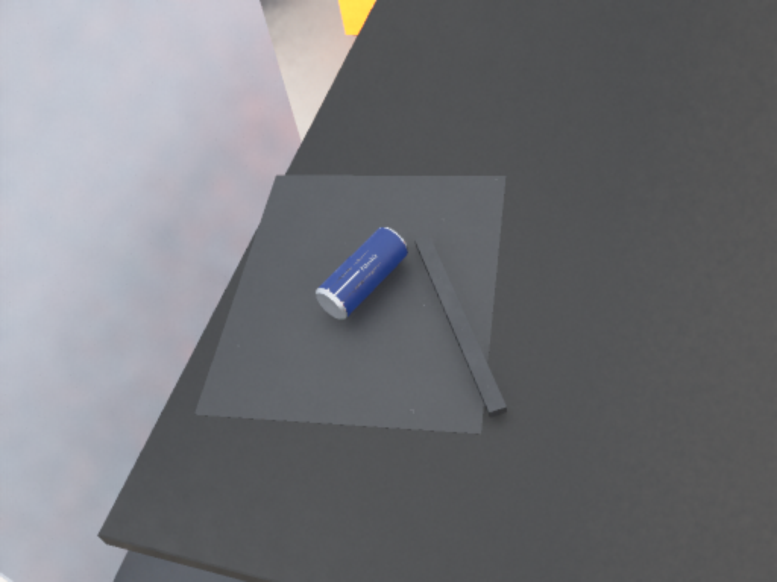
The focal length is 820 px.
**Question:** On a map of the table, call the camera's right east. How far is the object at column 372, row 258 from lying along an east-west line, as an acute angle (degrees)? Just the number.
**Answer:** 51

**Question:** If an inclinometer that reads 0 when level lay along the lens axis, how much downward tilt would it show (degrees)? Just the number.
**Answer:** 50

